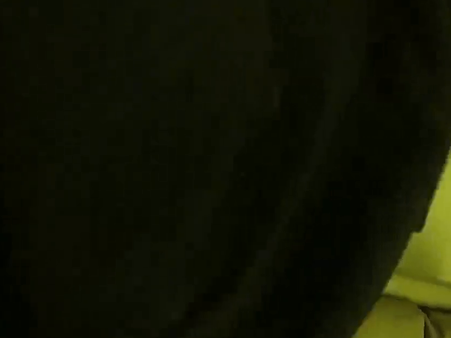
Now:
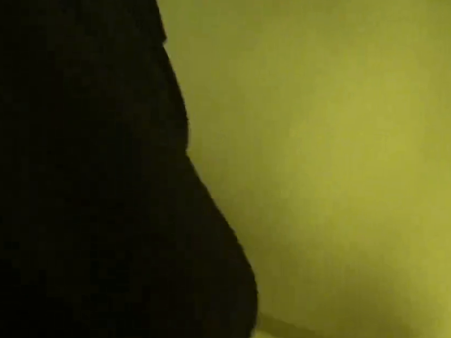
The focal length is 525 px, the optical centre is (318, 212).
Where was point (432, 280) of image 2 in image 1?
[439, 211]
